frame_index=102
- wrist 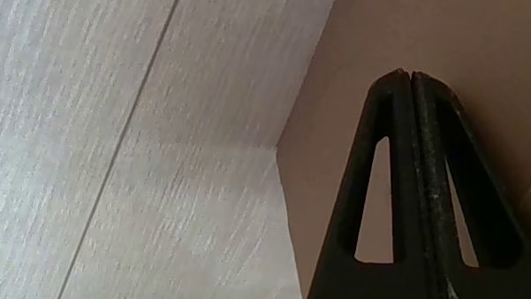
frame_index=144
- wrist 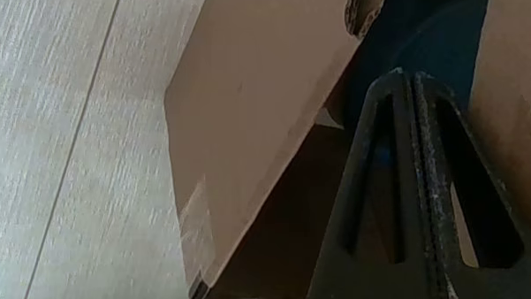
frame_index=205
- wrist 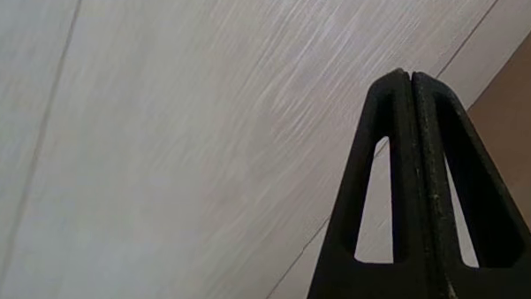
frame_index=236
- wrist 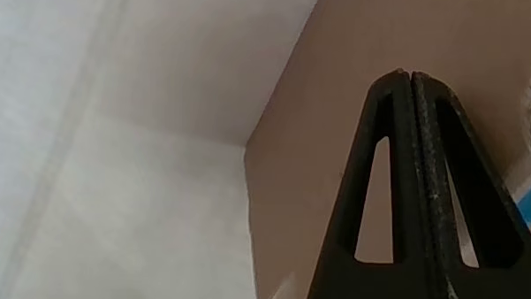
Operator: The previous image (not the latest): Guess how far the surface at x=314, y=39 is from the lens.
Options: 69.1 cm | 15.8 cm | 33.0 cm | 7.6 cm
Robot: 33.0 cm
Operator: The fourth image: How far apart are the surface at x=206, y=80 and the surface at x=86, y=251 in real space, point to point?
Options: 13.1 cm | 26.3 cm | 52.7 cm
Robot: 13.1 cm
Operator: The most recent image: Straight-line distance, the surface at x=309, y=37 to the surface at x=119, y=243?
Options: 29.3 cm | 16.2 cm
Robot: 16.2 cm
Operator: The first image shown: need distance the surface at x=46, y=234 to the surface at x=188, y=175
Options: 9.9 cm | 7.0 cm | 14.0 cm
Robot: 7.0 cm
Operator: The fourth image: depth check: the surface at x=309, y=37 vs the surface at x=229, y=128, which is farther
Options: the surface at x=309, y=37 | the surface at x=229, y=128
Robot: the surface at x=229, y=128
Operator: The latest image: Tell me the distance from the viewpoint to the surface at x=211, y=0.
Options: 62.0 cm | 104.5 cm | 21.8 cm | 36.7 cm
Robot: 21.8 cm
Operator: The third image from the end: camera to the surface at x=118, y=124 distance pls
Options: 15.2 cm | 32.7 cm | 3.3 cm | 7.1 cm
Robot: 32.7 cm
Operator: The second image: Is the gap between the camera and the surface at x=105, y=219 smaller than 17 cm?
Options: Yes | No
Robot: No
